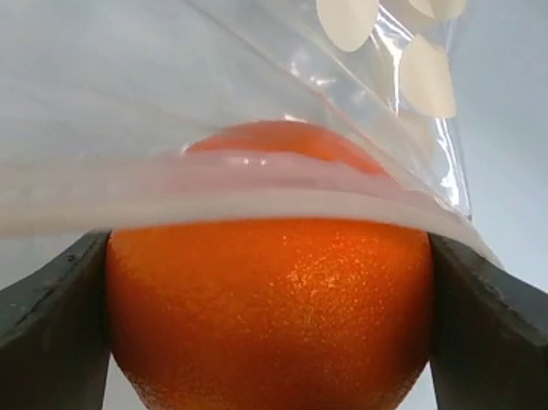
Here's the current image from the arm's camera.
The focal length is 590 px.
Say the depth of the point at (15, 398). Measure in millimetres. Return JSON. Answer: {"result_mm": 85}
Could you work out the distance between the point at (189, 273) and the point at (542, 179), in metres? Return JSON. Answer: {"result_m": 0.209}
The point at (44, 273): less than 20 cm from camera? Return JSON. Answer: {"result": true}
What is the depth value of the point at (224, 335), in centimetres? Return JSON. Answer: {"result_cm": 10.1}
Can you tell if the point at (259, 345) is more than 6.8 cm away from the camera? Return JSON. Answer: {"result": true}
